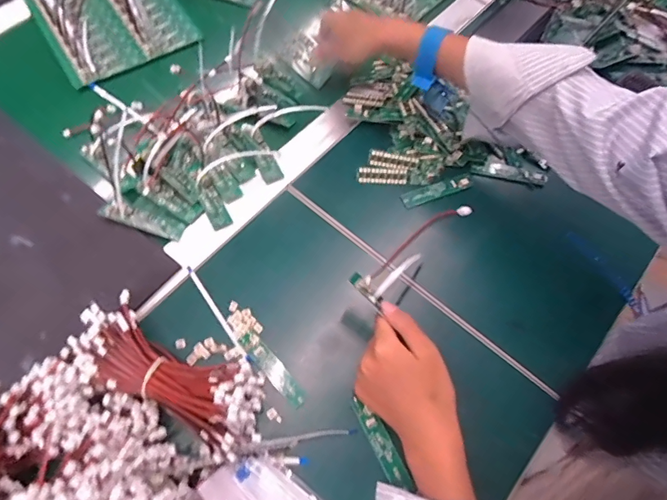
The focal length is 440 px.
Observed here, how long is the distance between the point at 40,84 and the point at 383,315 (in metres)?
0.551

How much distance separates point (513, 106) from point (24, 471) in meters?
0.489

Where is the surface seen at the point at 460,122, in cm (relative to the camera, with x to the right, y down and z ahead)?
(14.3, -14.3, 49.7)

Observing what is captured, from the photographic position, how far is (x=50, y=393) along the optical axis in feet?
1.125

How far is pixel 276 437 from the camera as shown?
0.379 m

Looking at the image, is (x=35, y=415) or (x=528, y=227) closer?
(x=35, y=415)

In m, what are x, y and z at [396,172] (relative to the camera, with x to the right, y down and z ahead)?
(0.070, -0.087, 0.490)

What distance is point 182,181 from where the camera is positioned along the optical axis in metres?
0.476

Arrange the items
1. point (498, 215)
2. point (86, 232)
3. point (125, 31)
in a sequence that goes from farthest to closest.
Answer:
point (125, 31) > point (498, 215) > point (86, 232)

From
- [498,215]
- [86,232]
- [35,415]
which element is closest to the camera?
[35,415]

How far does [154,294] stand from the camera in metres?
0.431

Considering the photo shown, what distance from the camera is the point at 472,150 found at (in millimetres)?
493

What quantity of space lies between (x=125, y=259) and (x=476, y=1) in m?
0.569

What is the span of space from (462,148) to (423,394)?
280mm

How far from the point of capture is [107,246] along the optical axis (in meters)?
0.454

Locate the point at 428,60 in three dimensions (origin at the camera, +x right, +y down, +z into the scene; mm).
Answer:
(93, -186, 433)

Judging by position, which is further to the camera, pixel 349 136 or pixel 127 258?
pixel 349 136

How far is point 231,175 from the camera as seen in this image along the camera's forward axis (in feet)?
1.591

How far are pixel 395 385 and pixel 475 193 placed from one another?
25.4cm

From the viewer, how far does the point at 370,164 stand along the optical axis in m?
0.496

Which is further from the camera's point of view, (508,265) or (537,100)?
(508,265)

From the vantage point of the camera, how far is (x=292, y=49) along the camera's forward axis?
55.7 centimetres

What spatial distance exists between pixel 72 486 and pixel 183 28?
52.6cm
